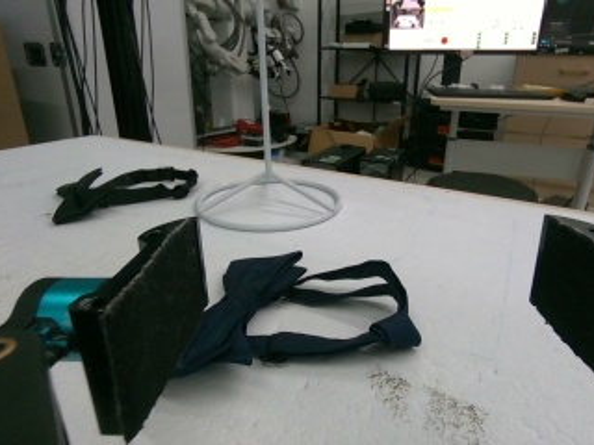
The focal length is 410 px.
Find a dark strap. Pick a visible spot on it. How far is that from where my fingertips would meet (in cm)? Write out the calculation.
Where the fingertips would meet: pixel (358, 245), depth: about 11.2 cm
Dark strap: pixel (84, 199), depth: about 34.4 cm
Ahead = object depth - fingertip depth = 34.4 - 11.2 = 23.2 cm
Right of the fingertips: about -21.6 cm
Down from the fingertips: about -2.6 cm
Distance = sqrt(ahead^2 + right^2 + down^2) = sqrt(23.2^2 + (-21.6)^2 + (-2.6)^2) = 31.8 cm
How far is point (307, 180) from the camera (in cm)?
44.1
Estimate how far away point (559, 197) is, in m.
2.21
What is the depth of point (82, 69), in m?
1.41
